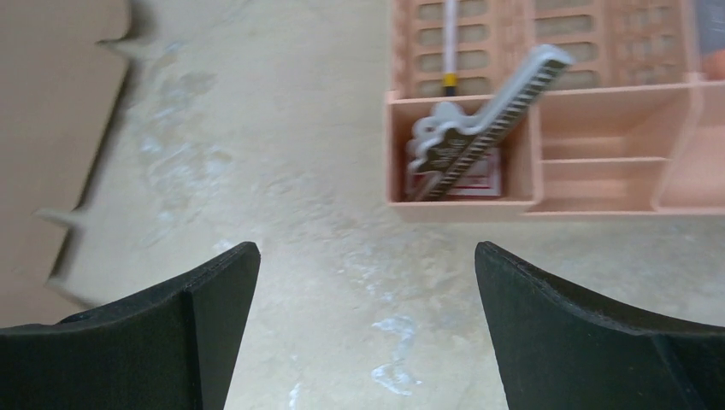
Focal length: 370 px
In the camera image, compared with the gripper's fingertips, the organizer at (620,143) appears higher.
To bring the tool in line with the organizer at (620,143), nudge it right.
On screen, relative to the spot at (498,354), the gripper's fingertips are higher.
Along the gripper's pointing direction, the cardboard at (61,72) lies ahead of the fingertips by 27.2 centimeters.
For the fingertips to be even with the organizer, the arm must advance 12.0 centimeters.
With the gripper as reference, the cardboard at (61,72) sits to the left.
